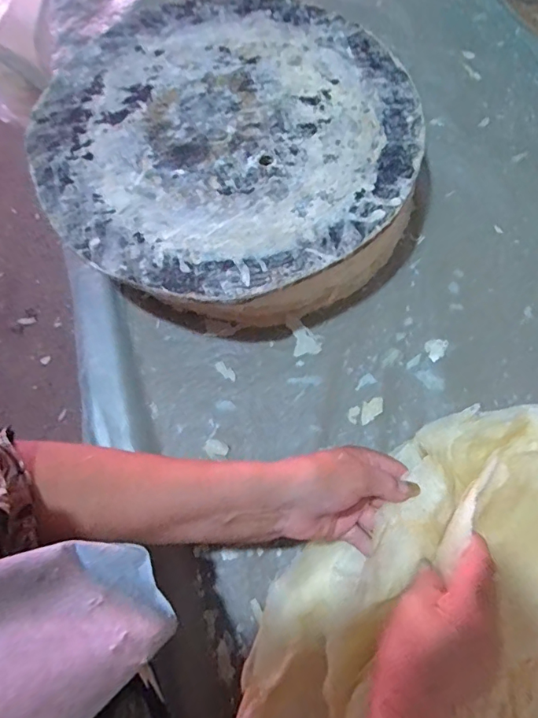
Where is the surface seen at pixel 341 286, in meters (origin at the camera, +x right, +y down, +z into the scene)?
(0.080, -0.080, 0.509)

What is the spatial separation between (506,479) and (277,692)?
250mm

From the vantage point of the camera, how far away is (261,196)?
458 millimetres

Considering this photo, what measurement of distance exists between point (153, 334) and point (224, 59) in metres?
0.321

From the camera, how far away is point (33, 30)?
0.853 meters

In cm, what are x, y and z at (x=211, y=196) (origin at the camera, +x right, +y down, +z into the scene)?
(-5.6, -16.0, 46.0)

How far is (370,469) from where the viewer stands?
368 millimetres

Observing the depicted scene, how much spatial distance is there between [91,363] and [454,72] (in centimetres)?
59.6

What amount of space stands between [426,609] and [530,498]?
0.158 m

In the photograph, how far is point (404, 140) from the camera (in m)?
0.472

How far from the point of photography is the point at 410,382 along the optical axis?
487 millimetres

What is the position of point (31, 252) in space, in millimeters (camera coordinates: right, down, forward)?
(-752, -339, 1503)

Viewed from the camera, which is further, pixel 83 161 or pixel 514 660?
pixel 83 161

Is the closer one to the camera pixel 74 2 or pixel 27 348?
pixel 74 2

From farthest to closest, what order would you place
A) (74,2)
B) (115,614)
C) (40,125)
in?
(74,2), (40,125), (115,614)

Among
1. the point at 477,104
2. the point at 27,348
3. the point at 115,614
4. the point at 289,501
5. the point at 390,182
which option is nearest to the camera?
the point at 115,614

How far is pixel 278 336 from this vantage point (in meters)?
0.514

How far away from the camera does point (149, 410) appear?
1.612 ft

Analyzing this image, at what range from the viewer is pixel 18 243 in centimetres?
150.7

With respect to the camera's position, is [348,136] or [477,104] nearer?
[348,136]

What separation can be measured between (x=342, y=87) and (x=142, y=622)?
52.4 centimetres

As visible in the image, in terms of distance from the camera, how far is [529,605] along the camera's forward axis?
385 millimetres

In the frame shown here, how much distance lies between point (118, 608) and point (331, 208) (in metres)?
0.365
